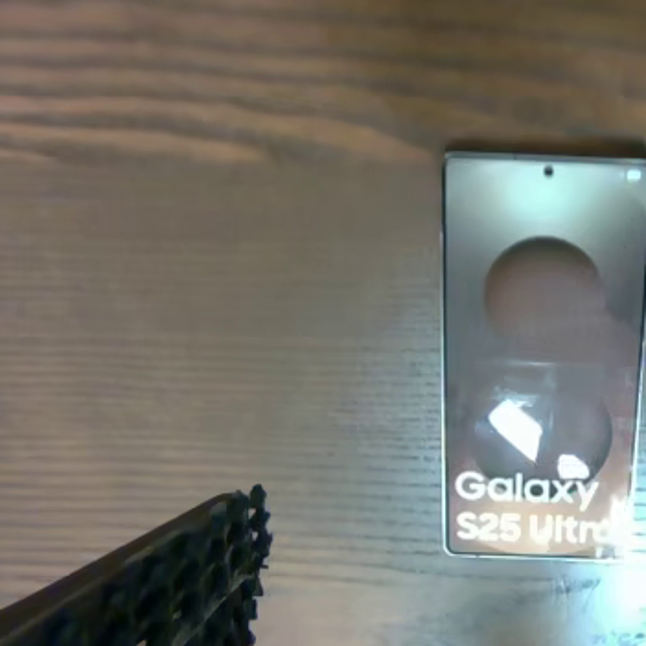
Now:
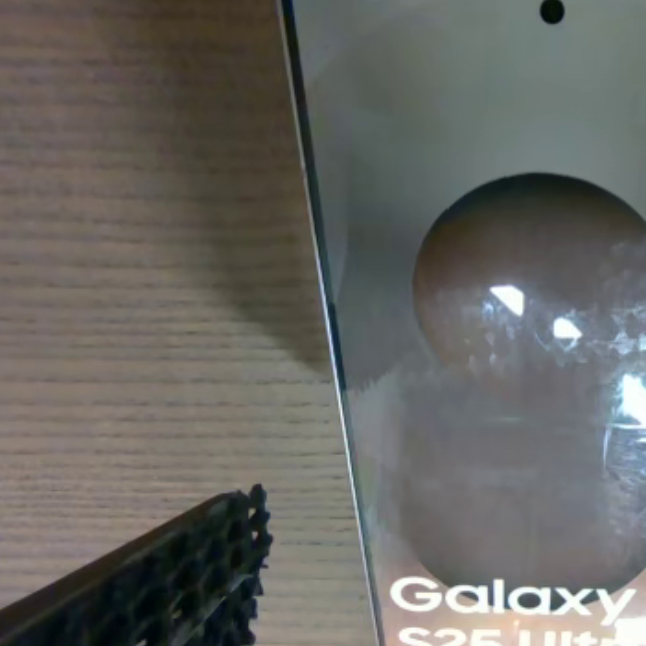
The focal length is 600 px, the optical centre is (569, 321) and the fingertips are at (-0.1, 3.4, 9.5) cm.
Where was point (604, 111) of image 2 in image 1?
[569, 212]
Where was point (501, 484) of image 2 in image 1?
[523, 407]
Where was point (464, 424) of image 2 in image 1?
[506, 369]
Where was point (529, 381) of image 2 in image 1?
[538, 344]
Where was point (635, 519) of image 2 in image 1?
[596, 429]
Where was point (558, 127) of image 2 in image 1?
[550, 220]
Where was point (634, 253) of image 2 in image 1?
[585, 274]
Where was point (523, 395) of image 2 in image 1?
[535, 352]
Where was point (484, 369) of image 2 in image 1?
[517, 336]
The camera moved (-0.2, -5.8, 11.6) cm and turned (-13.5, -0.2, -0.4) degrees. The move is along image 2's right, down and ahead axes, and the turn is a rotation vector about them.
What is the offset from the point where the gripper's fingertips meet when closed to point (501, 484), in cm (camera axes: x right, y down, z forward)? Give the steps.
Match in image 1: (523, 407)
Lens distortion: small
Corrected for the turn = (523, 407) rotated by (13.5, 0.2, 0.4) degrees = (525, 265)
Disparity in y = 265 - 484 = -219 px
Pixels from centre = 265 - 321 = -56 px
Depth = (focal length * move down - pixels from centre * move ahead) / disparity = (600 * (-5.8) - (-56) * 11.6) / (-219) = (-3480 - (-649.6)) / (-219) = -2830.4 / (-219) = 12.9 cm
Right of the camera = (x - centre x) * depth / focal length = (501 - 569) * 12.9 / 600 = -1.5 cm
Down from the camera = (y - centre y) * depth / focal length = (484 - 321) * 12.9 / 600 = 3.5 cm
Offset = (right, down, depth) - fingertips = (-1.5, 3.5, 12.9) - (-0.1, 3.4, 9.5) = (-1.4, 0.1, 3.4) cm
Would closing now pinch that exact spot? no
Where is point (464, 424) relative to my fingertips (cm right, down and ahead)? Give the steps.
Match in image 1: (506, 369)
Lens distortion: small
Corrected for the turn = (506, 369) rotated by (13.5, 0.2, 0.4) degrees = (508, 226)
Disparity in y = 226 - 424 = -198 px
Pixels from centre = 226 - 321 = -95 px
Depth = (focal length * move down - pixels from centre * move ahead) / disparity = (600 * (-5.8) - (-95) * 11.6) / (-198) = (-3480 - (-1102)) / (-198) = -2378 / (-198) = 12.0 cm
Right of the camera = (x - centre x) * depth / focal length = (464 - 569) * 12.0 / 600 = -2.1 cm
Down from the camera = (y - centre y) * depth / focal length = (424 - 321) * 12.0 / 600 = 2.1 cm
Offset = (right, down, depth) - fingertips = (-2.1, 2.1, 12.0) - (-0.1, 3.4, 9.5) = (-2.0, -1.3, 2.5) cm
Would closing now pinch that exact spot? no
